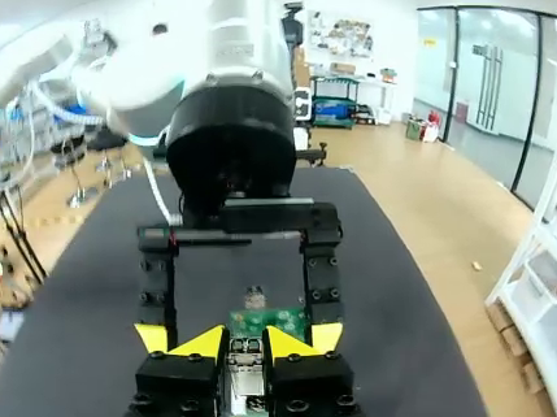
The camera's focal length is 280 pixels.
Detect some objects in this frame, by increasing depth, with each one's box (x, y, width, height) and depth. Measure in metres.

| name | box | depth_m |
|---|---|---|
| black stool | [51, 135, 48, 73] | 1.982 |
| black stool | [87, 126, 45, 62] | 2.106 |
| white plastic bin | [377, 108, 15, 17] | 3.840 |

